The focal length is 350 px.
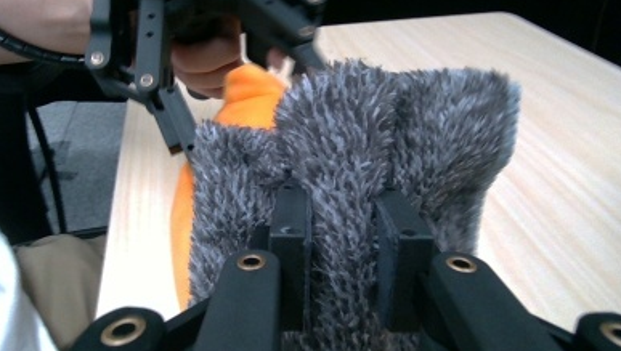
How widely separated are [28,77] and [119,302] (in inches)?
9.55

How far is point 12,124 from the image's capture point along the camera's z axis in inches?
14.25

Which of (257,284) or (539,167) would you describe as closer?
(257,284)

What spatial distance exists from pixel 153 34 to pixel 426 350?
0.16 meters

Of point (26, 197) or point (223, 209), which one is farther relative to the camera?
point (26, 197)

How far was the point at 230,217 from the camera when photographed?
0.303ft

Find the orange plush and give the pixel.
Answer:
(244, 98)

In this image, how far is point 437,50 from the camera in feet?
1.58

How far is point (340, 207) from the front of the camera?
0.284ft

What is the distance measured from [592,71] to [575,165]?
0.741 ft

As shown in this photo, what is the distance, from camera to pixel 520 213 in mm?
269

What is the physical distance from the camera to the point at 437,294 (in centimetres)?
6.6

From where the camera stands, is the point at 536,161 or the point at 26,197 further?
the point at 26,197

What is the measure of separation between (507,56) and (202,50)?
1.435ft

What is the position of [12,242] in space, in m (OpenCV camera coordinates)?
(-0.401, 0.091, 0.452)

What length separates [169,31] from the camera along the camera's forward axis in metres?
0.16

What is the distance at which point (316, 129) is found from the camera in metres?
0.09

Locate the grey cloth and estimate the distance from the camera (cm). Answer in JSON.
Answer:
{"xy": [361, 173], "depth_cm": 8.7}

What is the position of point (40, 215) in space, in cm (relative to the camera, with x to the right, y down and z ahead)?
(-35.6, 5.3, 44.5)
